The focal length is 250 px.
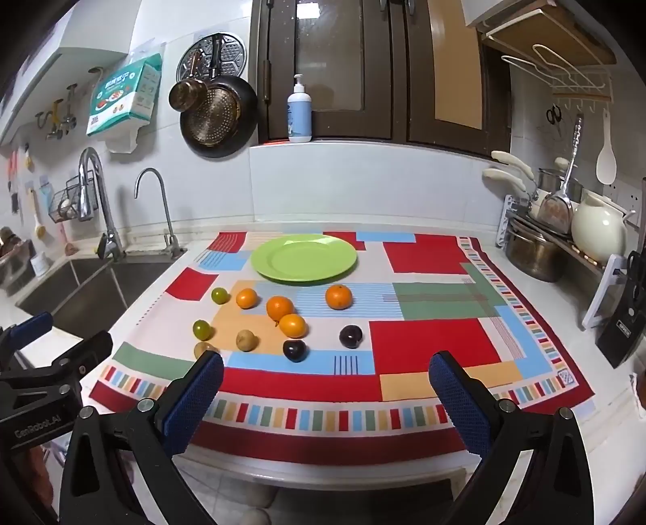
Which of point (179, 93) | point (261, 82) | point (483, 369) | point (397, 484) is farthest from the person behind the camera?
point (261, 82)

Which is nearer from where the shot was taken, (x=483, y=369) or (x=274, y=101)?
(x=483, y=369)

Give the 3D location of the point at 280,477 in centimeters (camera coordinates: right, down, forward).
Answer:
(-4.2, 18.0, 16.8)

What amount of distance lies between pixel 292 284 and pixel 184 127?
1.663ft

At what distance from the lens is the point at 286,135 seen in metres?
0.595

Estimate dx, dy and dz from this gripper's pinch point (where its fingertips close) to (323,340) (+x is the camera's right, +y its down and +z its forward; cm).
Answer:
(-0.6, 4.9, 20.1)

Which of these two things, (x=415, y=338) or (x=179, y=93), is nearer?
(x=415, y=338)

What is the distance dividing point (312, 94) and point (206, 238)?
51.2cm

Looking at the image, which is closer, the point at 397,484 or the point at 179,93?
the point at 397,484

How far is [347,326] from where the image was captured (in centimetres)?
32.4

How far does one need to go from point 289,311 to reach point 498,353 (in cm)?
31.7

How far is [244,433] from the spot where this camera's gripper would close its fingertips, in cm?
16.7

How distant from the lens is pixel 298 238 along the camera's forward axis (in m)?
0.601

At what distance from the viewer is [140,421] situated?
53 mm

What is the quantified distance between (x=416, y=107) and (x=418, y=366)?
640 millimetres

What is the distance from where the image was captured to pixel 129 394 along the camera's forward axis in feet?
0.719

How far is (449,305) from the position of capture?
1.284 feet

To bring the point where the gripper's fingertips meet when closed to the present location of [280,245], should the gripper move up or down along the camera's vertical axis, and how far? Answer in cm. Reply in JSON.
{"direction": "up", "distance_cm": 11.3}

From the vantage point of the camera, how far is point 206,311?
380mm

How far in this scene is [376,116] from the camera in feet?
1.830

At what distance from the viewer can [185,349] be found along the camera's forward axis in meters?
0.302

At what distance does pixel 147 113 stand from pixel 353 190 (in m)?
0.630

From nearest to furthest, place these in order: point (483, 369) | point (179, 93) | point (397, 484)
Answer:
point (397, 484)
point (483, 369)
point (179, 93)

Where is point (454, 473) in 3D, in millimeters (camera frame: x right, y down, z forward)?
(124, 190, 161)

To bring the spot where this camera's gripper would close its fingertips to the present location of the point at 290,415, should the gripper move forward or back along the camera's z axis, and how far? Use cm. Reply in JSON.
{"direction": "forward", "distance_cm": 10.0}

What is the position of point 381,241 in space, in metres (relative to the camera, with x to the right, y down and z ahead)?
(0.140, -0.092, 0.622)

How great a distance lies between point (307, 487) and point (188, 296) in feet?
1.241
